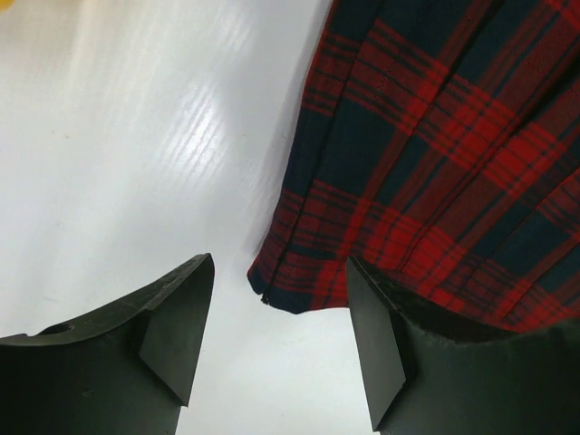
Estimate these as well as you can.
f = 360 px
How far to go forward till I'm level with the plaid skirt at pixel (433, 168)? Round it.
7 centimeters forward.
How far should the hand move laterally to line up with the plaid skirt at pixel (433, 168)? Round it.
About 9 centimeters right.
